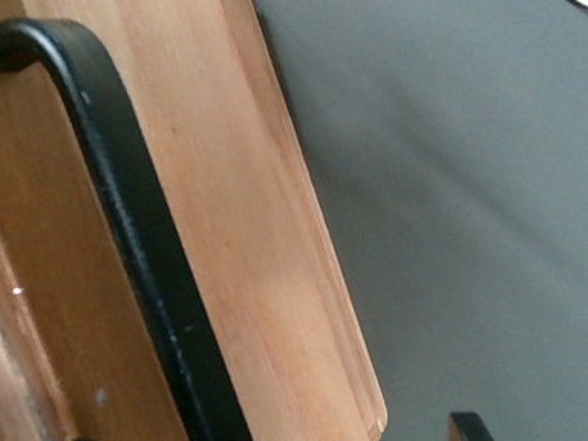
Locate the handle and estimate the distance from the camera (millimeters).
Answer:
(152, 280), 124 millimeters

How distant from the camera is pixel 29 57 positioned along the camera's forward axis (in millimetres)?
136

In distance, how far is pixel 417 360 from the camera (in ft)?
1.360

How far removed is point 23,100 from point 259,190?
107mm

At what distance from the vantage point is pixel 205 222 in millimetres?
213

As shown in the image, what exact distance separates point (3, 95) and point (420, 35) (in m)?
0.264

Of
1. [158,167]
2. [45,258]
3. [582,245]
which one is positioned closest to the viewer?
[45,258]

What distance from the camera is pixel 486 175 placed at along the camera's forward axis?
355 mm

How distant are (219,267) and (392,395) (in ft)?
0.871

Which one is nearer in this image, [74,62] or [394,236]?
[74,62]

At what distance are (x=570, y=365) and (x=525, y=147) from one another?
5.47 inches

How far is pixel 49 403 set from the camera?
143 mm

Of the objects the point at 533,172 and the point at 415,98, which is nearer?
the point at 533,172

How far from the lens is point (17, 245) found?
0.144m

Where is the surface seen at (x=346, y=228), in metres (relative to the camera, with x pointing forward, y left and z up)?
(0.414, -0.037, -0.006)

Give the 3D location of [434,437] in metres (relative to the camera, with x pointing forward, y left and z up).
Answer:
(0.425, -0.102, -0.158)

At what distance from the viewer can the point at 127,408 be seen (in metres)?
0.154

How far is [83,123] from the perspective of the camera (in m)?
0.123
